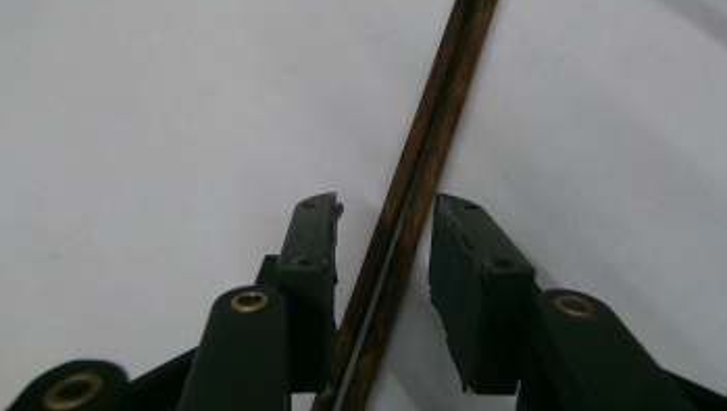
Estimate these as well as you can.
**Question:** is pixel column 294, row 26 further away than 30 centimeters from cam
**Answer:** No

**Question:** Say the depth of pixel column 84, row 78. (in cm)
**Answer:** 14.7

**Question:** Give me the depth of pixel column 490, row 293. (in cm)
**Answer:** 7.0

